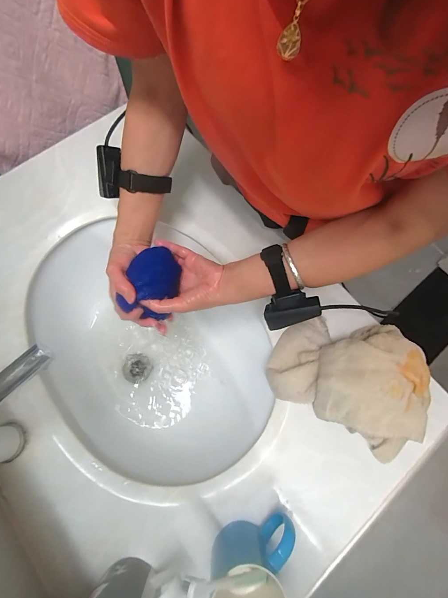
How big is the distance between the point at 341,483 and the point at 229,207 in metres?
0.474

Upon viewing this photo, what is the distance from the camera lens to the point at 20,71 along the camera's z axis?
0.479m

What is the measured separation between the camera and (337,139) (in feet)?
0.577

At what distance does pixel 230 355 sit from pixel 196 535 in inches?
11.04

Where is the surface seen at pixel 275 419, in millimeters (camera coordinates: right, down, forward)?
(78, 183, 439)

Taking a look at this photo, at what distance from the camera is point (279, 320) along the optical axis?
1.200 ft

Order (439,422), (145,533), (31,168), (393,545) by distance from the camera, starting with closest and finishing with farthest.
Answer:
(393,545), (145,533), (439,422), (31,168)

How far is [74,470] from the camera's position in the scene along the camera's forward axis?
1.418 feet

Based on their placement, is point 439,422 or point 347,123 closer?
point 347,123

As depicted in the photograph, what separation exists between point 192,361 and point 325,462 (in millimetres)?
296

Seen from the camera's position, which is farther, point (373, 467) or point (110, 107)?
point (110, 107)

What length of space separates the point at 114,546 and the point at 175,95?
581mm

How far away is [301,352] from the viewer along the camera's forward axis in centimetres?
44.5

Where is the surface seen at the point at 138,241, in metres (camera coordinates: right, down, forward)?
(-0.128, -0.086, 0.425)

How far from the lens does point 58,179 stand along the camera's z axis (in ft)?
1.785

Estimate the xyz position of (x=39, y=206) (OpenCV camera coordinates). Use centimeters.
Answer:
(-34.9, -17.6, 53.5)

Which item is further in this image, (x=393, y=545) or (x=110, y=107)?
(x=110, y=107)

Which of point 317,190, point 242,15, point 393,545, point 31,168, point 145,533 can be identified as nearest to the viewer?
point 242,15

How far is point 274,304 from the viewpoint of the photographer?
0.361 metres

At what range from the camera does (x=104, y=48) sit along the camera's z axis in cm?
26.2

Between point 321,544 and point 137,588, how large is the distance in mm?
234

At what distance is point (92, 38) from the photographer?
0.252 meters

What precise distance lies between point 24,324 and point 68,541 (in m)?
0.318
